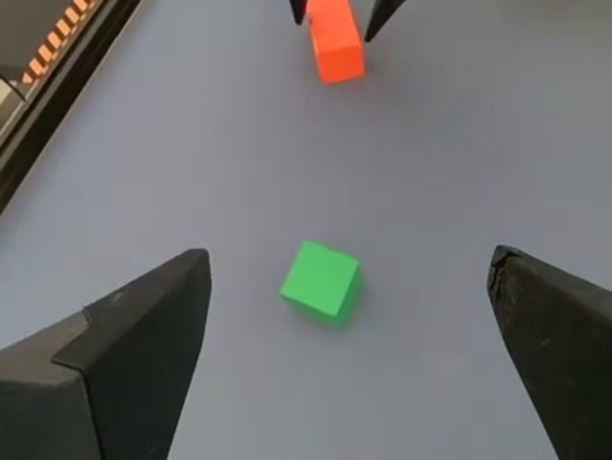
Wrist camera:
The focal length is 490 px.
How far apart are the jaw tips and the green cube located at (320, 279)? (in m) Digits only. 0.126
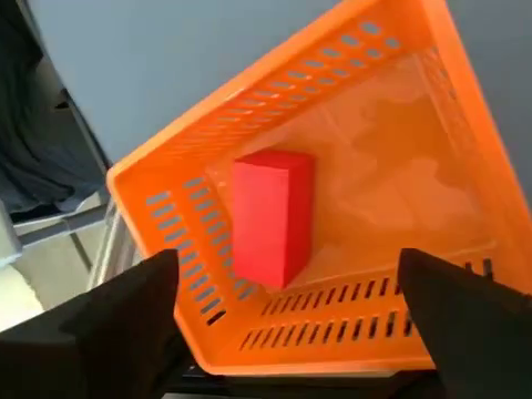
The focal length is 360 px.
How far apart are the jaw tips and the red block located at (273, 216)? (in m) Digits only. 0.065
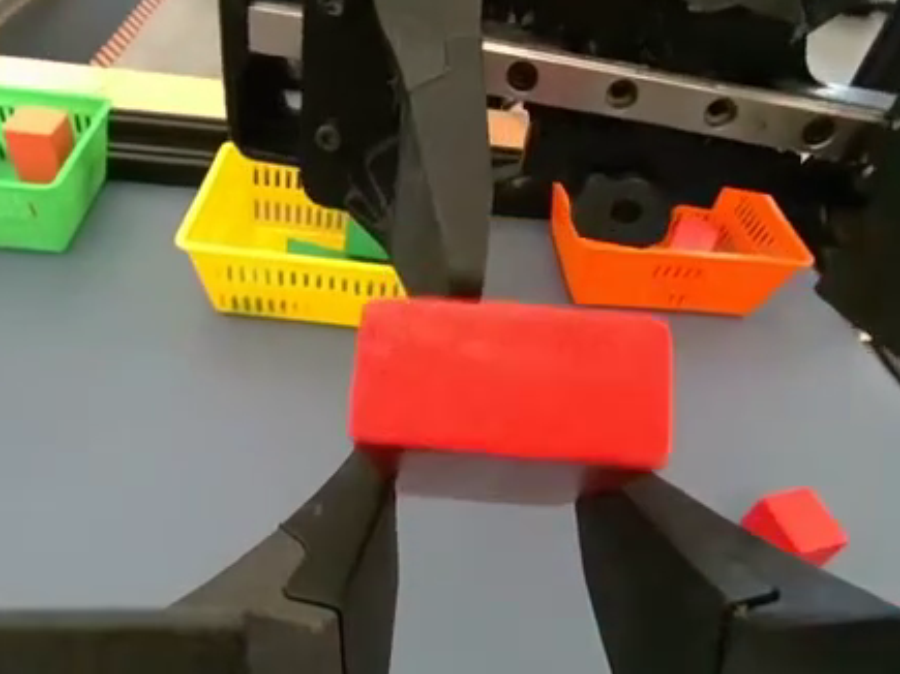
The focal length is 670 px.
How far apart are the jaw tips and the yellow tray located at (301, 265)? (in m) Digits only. 0.267
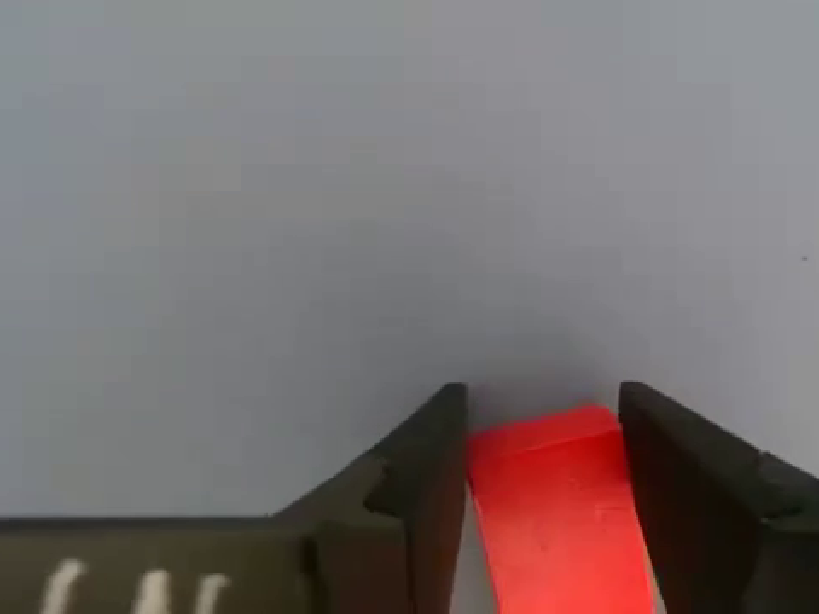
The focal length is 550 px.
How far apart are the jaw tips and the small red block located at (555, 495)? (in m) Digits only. 0.019
